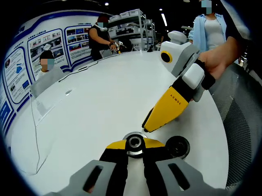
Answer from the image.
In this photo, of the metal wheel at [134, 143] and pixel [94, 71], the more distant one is pixel [94, 71].
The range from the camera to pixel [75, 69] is 70.3 inches.
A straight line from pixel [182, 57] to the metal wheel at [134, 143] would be 6.4 inches long.
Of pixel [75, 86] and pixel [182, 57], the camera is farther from pixel [75, 86].
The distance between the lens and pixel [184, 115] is 6.8 inches.
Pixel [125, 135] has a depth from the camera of 6.1 inches.
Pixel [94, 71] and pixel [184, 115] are 23.7 inches apart.
